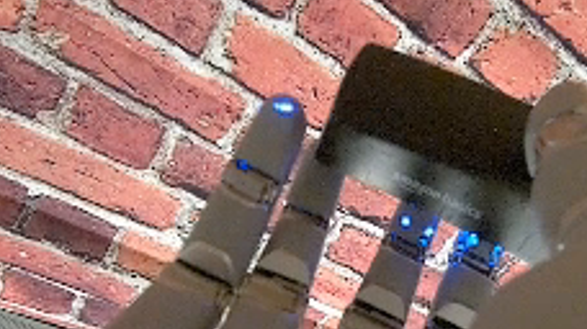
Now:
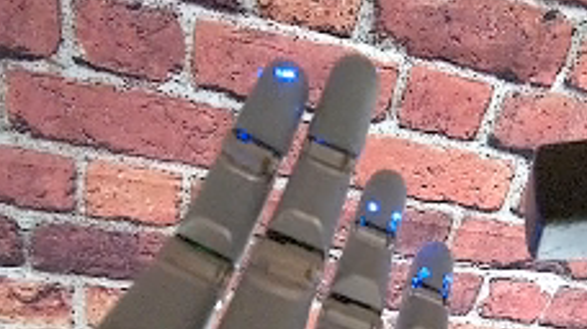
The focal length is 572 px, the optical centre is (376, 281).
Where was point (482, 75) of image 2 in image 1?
[393, 18]
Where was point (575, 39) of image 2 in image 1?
[489, 23]
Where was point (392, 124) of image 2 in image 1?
[289, 27]
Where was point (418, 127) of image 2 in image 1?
[315, 42]
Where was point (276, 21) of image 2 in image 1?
out of view
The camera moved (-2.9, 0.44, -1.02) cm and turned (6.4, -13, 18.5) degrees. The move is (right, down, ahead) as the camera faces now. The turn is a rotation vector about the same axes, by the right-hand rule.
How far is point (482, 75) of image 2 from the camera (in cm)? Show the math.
Match in image 1: (393, 18)
Lens distortion: small, but non-square pixels can throw off triangulation
Depth by eye ≈ 54.3 cm
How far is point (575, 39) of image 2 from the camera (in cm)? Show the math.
Match in image 1: (489, 23)
Lens distortion: small, but non-square pixels can throw off triangulation
Depth by eye ≈ 53.7 cm
